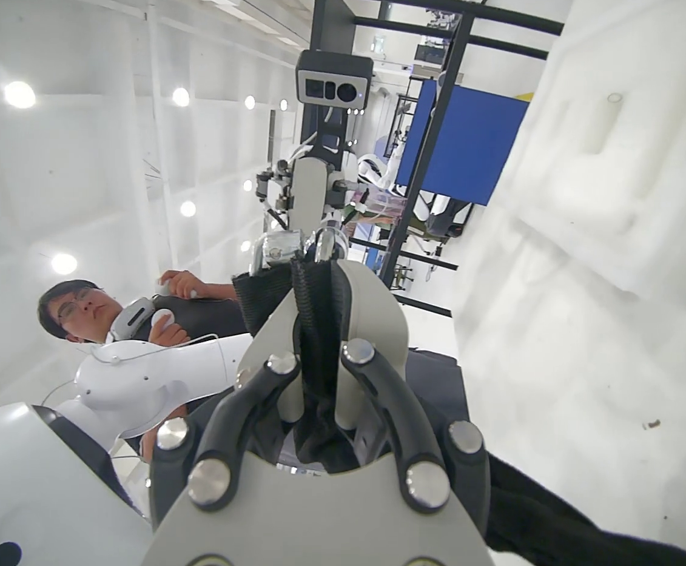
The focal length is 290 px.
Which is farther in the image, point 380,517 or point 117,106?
point 117,106

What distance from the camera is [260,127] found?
19.132ft

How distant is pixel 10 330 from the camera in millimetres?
2922

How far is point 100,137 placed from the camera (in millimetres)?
3495

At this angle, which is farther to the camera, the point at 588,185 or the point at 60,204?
the point at 60,204

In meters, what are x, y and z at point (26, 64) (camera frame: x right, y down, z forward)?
(-3.404, -2.363, 2.606)

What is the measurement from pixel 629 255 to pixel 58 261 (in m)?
4.87

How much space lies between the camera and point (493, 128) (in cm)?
172.3

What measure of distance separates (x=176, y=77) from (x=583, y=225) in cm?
552.1

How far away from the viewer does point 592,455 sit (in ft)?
0.66

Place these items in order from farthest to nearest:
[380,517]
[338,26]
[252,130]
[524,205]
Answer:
1. [252,130]
2. [338,26]
3. [524,205]
4. [380,517]

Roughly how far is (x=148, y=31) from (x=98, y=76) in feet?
3.21

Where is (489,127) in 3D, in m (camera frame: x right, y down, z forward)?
(0.869, -0.934, 1.727)

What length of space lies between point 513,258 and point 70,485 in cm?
58.8

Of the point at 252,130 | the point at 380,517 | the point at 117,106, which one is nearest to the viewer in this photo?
the point at 380,517

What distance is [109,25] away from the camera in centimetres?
322.4

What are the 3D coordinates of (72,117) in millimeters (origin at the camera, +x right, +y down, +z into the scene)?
(-3271, -2004, 3138)

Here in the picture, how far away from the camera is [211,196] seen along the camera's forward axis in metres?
5.11

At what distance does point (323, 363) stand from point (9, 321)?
186.50 inches

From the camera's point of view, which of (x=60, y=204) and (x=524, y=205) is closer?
(x=524, y=205)

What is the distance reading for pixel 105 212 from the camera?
373.4 cm

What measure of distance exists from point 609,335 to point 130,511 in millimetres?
493

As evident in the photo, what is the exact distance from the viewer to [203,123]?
4582 millimetres
